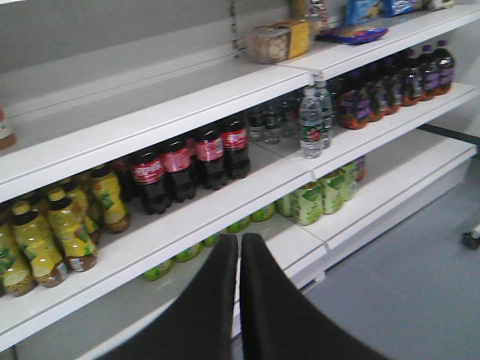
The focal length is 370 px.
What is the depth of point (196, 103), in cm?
86.1
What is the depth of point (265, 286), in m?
0.084
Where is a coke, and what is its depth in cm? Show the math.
Pixel: (232, 125)
Opposite edges: (224, 148), (247, 145)
Size in the image = sqrt((247 - 224)^2 + (148 - 145)^2) = 23 px
Physical size ≈ 6.9 cm
Distance = focal length * physical size / size in the image = 370 * 6.9 / 23 = 111.0 cm
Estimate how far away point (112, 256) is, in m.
0.883
